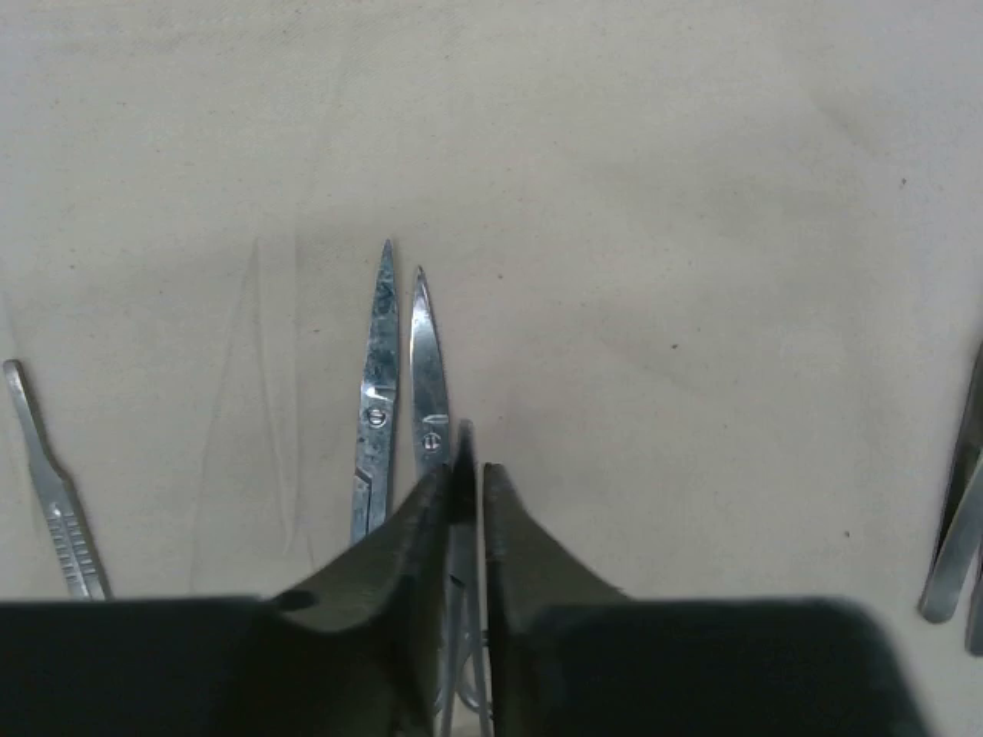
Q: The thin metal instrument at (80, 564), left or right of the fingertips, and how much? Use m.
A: Left: 0.116 metres.
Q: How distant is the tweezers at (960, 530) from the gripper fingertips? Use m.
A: 0.149 metres.
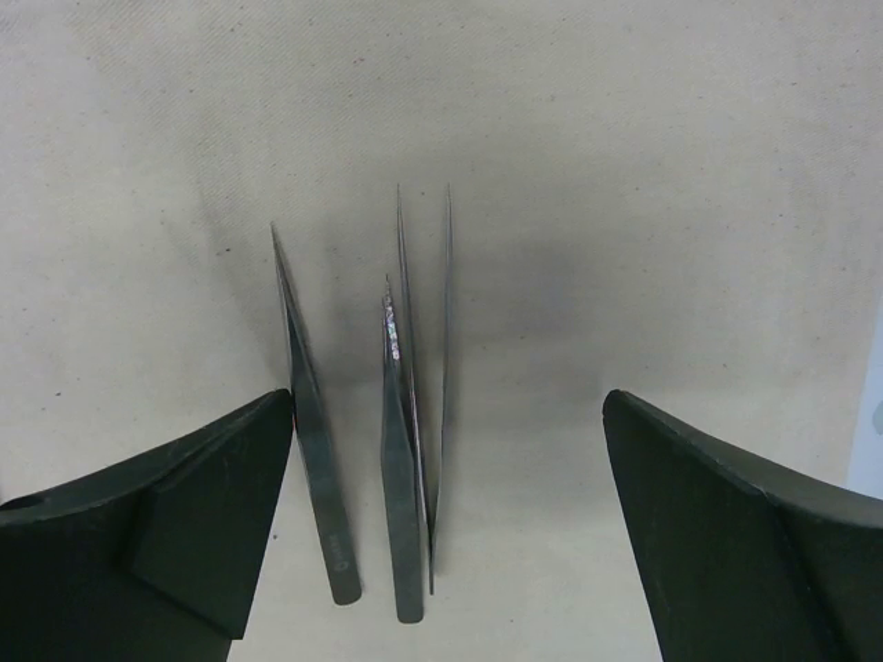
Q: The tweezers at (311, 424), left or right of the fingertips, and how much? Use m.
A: Left: 0.041 metres.
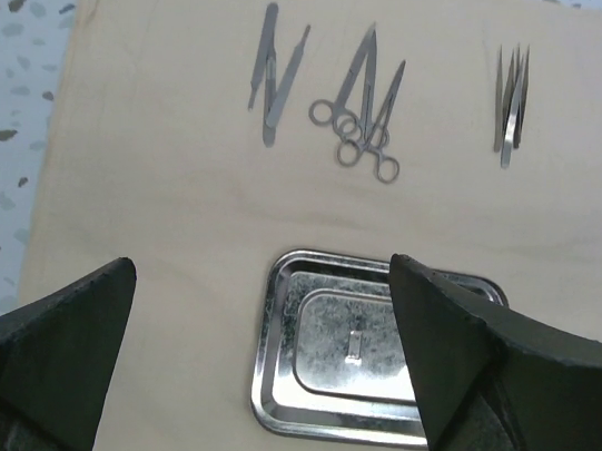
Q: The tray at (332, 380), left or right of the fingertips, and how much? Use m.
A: Right: 0.050 metres.
